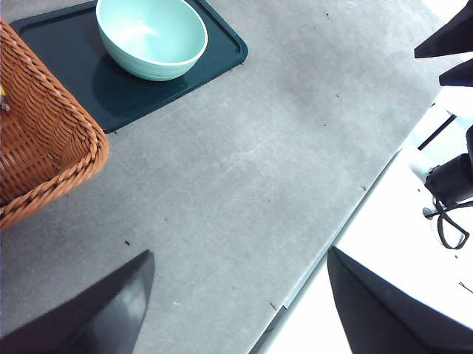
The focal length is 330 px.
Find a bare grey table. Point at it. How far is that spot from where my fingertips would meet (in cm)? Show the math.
Where the fingertips would meet: pixel (244, 257), depth ≈ 12.3 cm
Bare grey table: pixel (244, 169), depth ≈ 40.6 cm
Forward = object depth − fingertip depth = 40.6 − 12.3 = 28.3 cm
Right of the fingertips ≈ 0.1 cm
Down from the fingertips ≈ -3.9 cm
Total distance = √(forward² + right² + down²) = √(28.3² + 0.1² + (-3.9)²) = 28.6 cm
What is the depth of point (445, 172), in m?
0.494
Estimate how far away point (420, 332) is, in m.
0.071
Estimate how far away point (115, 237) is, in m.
0.317
